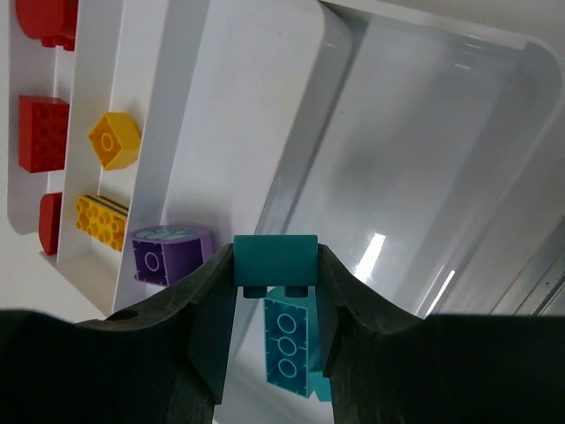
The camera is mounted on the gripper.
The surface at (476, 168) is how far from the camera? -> around 16.6 centimeters
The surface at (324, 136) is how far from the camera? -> around 19.7 centimeters
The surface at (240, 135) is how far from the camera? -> around 22.4 centimeters
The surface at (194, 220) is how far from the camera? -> around 25.9 centimeters
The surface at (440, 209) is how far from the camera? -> around 17.7 centimeters
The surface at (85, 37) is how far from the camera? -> around 24.1 centimeters
